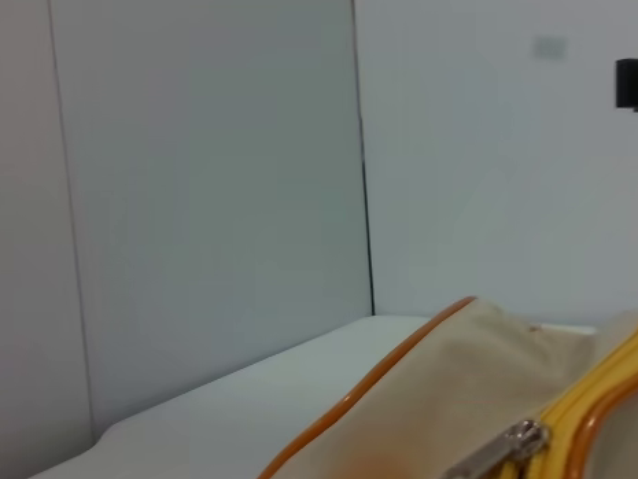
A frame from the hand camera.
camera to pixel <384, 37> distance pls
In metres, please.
Estimated at 0.876 m.
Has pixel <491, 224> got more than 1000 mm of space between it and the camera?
nope
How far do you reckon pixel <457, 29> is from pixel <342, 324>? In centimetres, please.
roughly 32.2 cm
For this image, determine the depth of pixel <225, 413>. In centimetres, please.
Its depth is about 62.6 cm.
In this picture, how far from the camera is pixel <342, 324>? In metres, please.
0.883 m.
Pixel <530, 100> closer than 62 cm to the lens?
nope
